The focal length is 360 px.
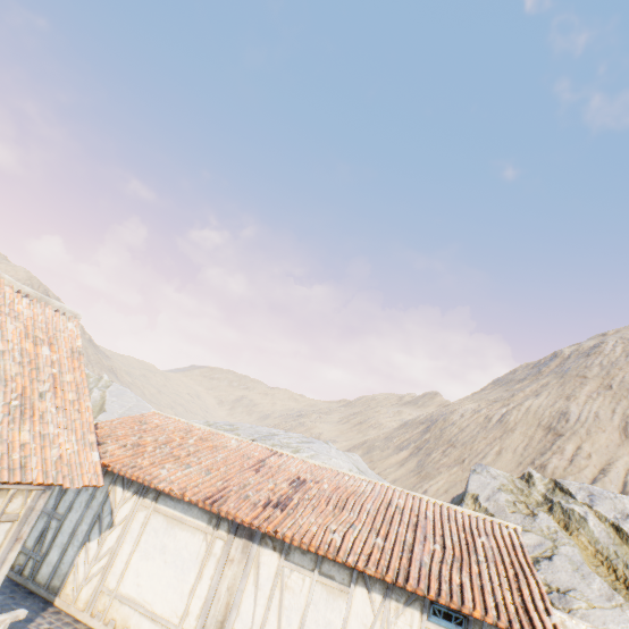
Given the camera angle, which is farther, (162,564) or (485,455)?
(485,455)

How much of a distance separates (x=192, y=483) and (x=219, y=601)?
2.42 meters

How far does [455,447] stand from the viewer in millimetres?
49041

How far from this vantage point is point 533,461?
126 feet

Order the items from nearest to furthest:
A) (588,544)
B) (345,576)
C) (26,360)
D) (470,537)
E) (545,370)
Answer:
(26,360), (345,576), (470,537), (588,544), (545,370)

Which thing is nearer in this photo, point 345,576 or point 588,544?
point 345,576

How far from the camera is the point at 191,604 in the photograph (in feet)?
26.6

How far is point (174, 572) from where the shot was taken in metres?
8.48

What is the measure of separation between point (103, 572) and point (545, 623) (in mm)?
9136

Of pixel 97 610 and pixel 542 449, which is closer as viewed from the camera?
pixel 97 610

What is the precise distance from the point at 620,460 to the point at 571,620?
35005 mm

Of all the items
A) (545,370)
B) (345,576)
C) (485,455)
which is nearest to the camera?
(345,576)

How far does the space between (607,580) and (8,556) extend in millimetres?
16550

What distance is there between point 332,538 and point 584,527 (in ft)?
41.1

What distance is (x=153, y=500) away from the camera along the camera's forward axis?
927cm

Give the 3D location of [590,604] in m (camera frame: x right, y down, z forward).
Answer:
(7.86, 8.20, 10.26)

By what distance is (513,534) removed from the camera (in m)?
9.24

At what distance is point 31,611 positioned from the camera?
8.35 m

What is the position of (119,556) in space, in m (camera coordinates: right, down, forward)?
(-4.51, 5.64, 8.93)

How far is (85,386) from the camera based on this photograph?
8.23m

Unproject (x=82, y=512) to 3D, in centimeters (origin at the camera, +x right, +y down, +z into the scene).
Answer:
(-579, 495, 961)

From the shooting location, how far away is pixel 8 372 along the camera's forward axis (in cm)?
658

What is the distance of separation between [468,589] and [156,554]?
22.2 feet
